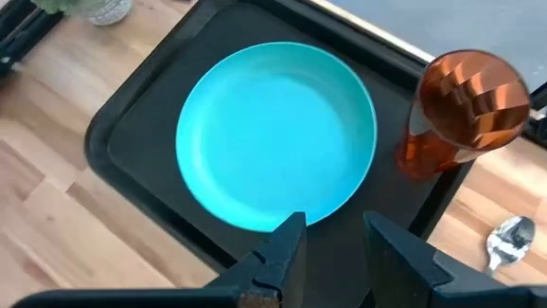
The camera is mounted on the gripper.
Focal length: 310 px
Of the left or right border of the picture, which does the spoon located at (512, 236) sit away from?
left
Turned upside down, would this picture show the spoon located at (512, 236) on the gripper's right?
no
